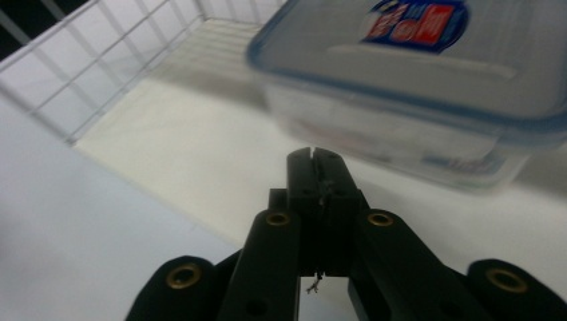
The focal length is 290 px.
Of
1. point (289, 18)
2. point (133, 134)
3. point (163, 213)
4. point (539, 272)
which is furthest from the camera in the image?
point (133, 134)

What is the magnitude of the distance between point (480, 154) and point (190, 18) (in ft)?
0.808

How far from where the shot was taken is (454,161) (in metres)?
0.109

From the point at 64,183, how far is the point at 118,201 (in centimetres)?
5.2

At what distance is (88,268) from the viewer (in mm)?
159

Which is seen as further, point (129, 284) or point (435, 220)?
point (129, 284)

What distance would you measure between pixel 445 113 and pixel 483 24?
0.046 meters

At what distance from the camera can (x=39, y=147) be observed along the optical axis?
0.230 m

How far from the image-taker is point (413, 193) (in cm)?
13.2

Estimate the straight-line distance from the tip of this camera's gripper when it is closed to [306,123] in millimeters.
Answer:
36

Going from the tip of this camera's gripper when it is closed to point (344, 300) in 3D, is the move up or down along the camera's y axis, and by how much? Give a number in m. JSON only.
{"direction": "down", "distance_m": 0.042}

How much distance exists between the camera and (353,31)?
12.6cm

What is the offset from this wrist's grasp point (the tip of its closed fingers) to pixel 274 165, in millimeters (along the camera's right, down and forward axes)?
(-13, -4, 45)

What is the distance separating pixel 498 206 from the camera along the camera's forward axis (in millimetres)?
121

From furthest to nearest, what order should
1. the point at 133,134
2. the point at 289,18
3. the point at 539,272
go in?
the point at 133,134
the point at 289,18
the point at 539,272

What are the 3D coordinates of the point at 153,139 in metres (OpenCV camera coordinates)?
(-0.084, -0.013, 0.188)

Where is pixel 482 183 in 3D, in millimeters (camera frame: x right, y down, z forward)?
(87, 10, 126)

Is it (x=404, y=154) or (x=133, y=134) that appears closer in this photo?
(x=404, y=154)

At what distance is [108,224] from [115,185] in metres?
0.028

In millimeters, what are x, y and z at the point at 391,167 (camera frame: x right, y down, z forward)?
(51, 4, 138)

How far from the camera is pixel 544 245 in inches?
4.30

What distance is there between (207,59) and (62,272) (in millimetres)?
169

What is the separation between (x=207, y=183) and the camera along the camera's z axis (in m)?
0.159

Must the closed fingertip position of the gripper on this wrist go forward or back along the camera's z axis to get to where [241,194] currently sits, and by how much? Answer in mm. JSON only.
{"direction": "forward", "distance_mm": 38}

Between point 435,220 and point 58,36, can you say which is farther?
point 58,36

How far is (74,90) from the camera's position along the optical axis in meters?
0.197

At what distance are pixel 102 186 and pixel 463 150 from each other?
0.206 metres
